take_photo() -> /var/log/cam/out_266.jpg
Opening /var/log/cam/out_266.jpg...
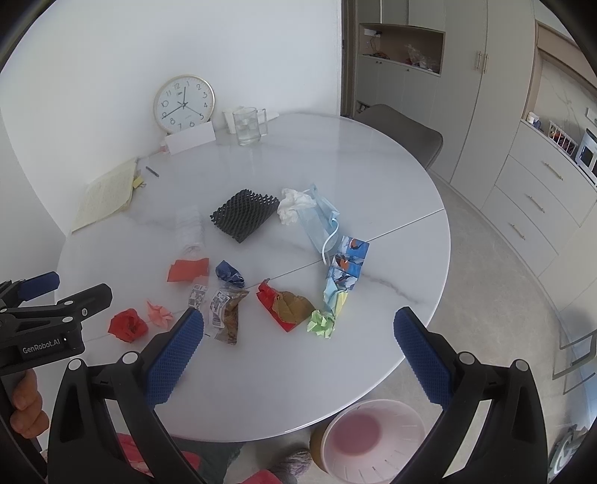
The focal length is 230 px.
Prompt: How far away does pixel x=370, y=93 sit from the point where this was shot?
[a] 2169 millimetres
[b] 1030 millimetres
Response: a

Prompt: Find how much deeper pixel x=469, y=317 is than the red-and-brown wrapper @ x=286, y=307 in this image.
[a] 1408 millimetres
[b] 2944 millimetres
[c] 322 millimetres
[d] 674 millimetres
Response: d

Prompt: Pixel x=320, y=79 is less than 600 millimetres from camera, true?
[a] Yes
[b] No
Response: b

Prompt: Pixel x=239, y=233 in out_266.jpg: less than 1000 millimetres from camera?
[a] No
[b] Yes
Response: b

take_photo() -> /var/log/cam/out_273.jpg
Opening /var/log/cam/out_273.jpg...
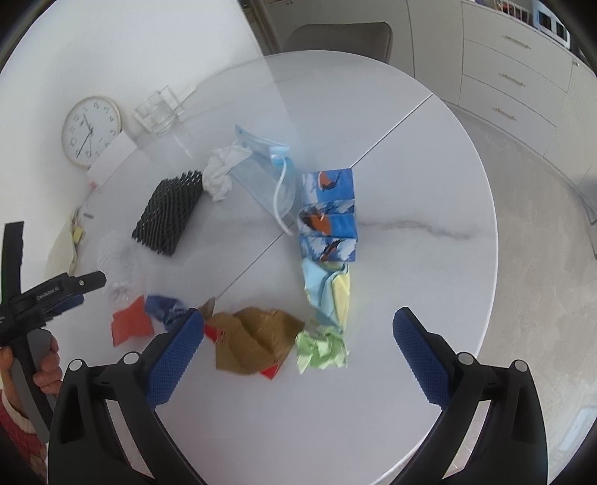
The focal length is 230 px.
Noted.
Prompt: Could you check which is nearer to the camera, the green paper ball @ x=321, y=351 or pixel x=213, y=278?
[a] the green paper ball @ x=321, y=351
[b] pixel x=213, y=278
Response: a

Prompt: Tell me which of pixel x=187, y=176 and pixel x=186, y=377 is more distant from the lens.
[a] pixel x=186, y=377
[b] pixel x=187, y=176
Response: b

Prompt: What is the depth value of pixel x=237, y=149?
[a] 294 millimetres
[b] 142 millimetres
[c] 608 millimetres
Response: a

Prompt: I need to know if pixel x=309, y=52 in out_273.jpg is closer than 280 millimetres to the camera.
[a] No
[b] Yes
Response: a

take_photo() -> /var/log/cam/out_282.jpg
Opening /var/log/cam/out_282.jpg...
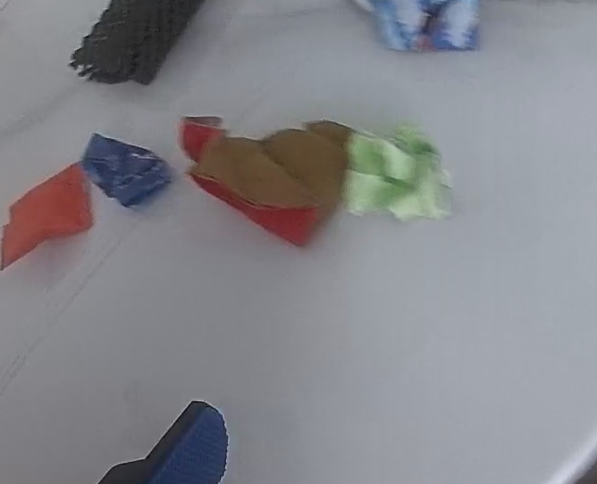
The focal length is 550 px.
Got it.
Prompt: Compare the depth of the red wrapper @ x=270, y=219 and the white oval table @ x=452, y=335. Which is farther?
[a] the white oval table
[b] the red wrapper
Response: b

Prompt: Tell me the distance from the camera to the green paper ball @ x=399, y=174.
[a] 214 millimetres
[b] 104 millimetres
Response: a

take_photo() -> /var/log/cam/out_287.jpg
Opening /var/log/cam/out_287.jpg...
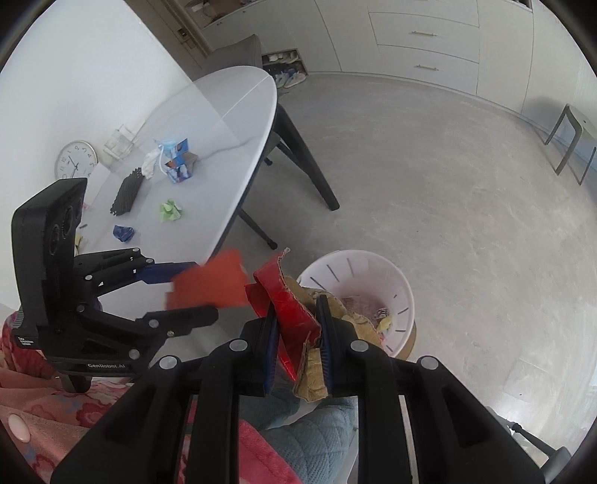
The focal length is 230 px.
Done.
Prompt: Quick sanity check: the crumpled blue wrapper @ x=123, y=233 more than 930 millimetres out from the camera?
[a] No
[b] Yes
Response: a

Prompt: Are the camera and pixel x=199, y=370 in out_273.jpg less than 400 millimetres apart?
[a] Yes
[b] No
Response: a

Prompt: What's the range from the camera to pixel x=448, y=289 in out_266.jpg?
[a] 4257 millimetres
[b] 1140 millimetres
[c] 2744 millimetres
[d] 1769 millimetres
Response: b

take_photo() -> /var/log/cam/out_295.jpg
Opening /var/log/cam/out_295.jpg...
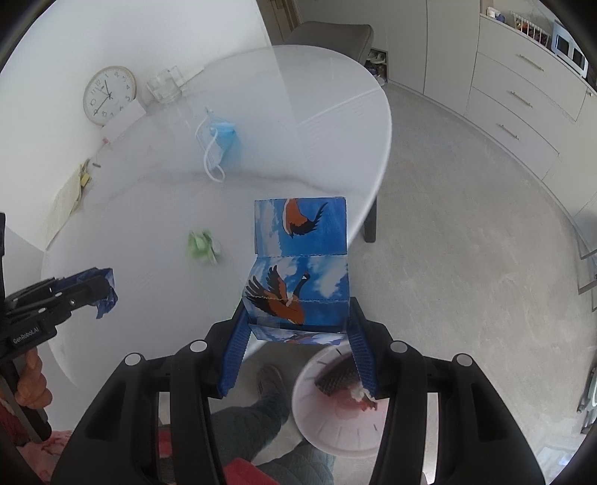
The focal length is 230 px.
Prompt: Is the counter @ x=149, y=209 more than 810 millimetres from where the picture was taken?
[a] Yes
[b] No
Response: b

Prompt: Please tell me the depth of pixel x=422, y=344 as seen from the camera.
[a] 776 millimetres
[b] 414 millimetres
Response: a

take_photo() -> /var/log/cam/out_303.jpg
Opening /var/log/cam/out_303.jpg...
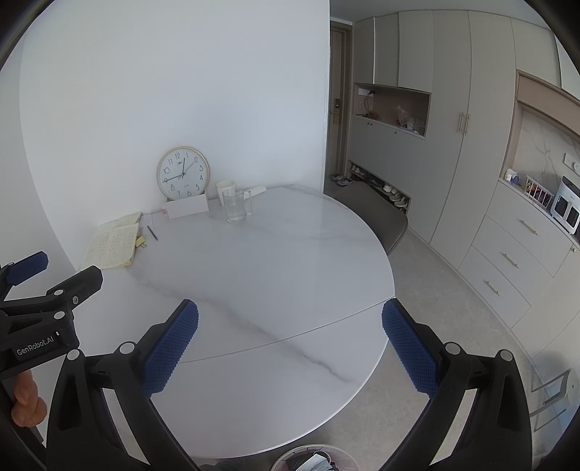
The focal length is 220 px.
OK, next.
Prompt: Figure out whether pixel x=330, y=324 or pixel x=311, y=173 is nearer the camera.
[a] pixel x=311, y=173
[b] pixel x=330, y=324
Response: b

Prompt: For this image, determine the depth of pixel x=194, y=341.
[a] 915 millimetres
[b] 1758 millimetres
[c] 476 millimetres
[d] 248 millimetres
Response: c

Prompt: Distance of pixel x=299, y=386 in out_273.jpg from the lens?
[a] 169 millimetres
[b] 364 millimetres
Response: a

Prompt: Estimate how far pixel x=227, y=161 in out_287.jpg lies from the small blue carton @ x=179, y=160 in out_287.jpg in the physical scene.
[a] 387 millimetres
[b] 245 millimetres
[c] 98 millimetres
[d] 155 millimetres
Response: c

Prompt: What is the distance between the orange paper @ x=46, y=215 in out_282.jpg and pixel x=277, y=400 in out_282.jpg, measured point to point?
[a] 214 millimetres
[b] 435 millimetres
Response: a

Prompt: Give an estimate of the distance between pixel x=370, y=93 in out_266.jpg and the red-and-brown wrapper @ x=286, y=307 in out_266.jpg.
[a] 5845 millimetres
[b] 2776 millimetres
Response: b

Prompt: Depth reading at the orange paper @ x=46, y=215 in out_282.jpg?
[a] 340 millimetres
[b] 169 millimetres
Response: a

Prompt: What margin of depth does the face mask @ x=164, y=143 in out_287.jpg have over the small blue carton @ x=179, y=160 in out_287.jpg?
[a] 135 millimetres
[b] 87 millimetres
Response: b

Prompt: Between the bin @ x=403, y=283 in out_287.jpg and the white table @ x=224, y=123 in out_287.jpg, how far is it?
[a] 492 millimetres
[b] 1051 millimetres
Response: a

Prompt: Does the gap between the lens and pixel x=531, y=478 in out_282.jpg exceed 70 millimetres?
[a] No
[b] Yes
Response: b

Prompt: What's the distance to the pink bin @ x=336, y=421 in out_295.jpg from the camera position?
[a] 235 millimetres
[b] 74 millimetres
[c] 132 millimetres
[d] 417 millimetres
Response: d

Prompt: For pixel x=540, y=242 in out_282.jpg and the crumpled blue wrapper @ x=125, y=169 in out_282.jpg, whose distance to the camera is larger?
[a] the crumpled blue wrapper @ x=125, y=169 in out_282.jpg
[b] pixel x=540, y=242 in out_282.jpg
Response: a

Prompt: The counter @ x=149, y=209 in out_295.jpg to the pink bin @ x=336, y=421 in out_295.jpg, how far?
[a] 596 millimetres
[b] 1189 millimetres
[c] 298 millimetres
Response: a

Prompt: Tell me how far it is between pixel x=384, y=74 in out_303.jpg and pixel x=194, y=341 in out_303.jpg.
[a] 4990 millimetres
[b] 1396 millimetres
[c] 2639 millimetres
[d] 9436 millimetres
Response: c

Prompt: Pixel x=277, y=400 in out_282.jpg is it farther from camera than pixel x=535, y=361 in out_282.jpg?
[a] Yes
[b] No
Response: a

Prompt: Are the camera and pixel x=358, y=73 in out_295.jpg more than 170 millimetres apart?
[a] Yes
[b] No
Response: a

